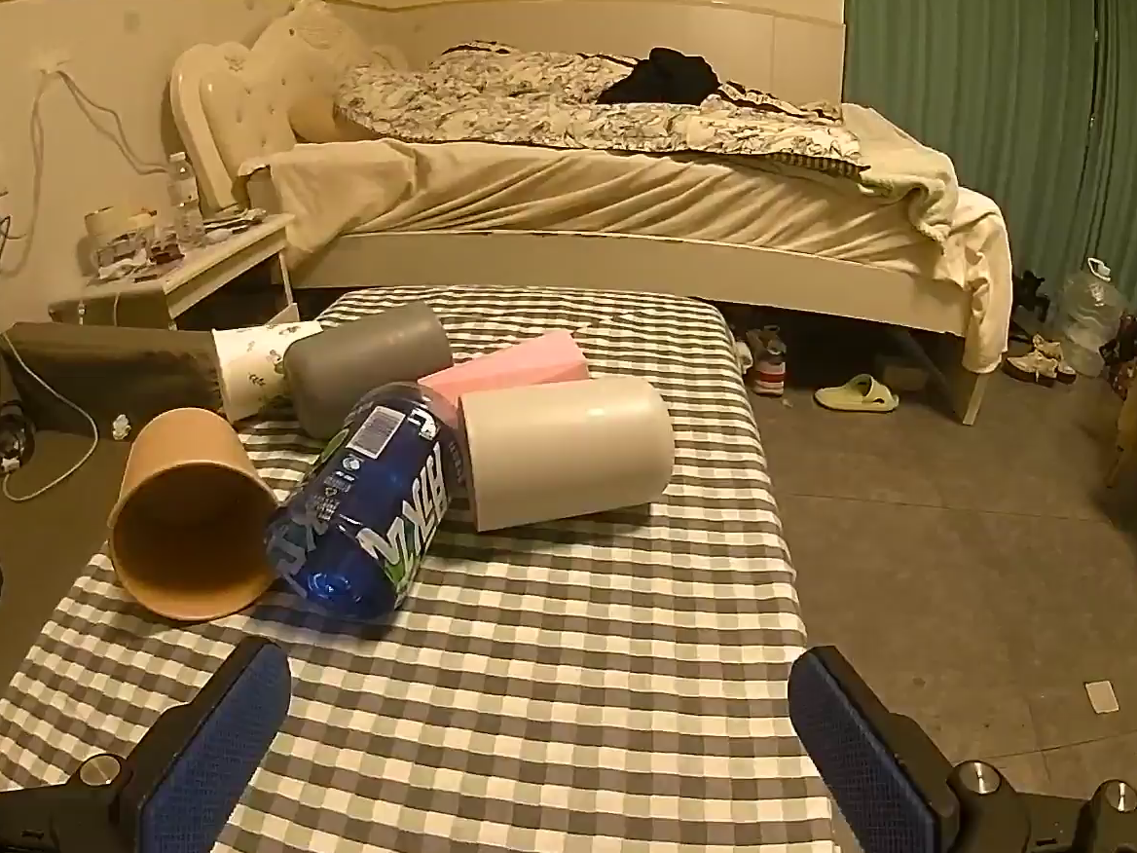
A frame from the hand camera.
Getting the pink box at <544, 359> to the blue plastic bottle means moving it which way on screen, right or left?
left
Horizontally in the photo, is the path from the pink box at <544, 359> to the brown cup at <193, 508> to the right or to the left?
left
If the pink box at <544, 359> were slid to the blue plastic bottle, which way would it move in the image, down or up?
down
Given a 1.5 inches finger opening, is the blue plastic bottle too wide? Return a boolean.
True
Is the blue plastic bottle a place that the pink box at <544, 359> reaches by moving closer to the camera or farther from the camera?
closer
Which direction in the image, down or up, should the brown cup be moved toward the pink box at <544, 359>?
up
